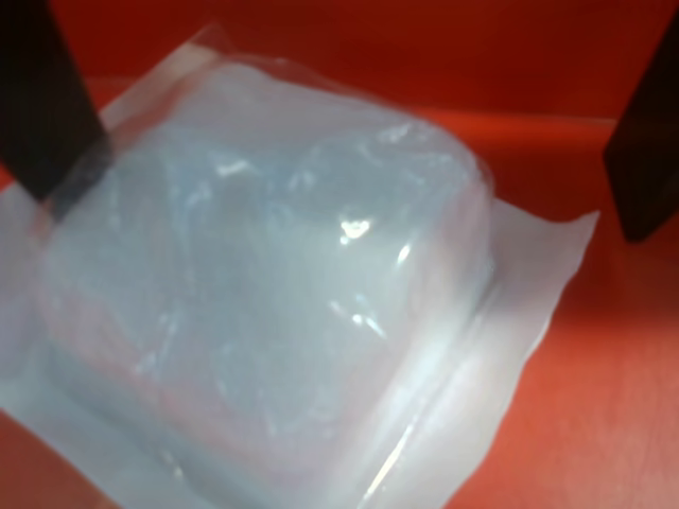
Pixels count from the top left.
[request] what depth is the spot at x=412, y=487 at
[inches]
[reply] Around 3.2 in
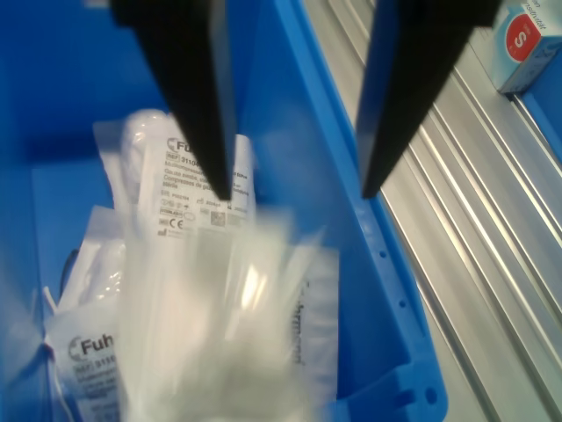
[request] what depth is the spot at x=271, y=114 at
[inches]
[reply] Around 11.5 in
